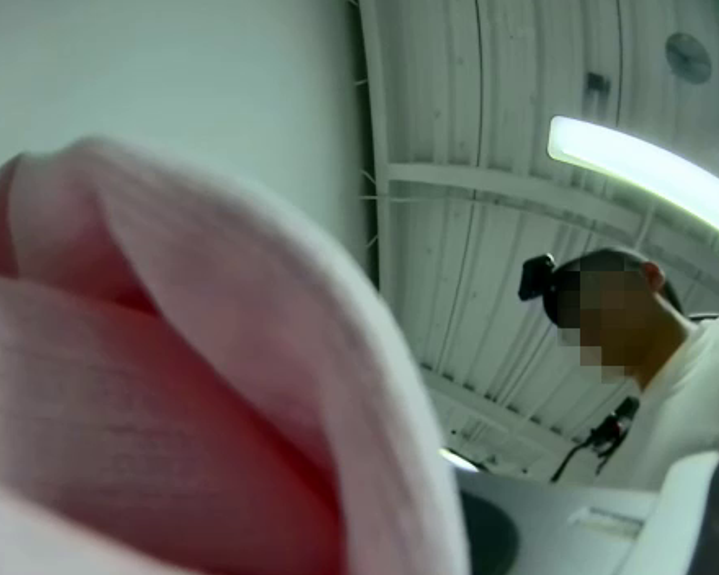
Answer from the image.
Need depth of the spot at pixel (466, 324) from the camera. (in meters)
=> The camera is 2.1m from the spot at pixel (466, 324).
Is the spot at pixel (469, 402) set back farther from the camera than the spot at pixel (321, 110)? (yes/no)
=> yes
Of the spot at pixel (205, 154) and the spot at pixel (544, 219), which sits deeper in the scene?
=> The spot at pixel (544, 219) is deeper.
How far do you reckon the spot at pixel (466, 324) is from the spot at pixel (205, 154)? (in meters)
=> roughly 2.2m
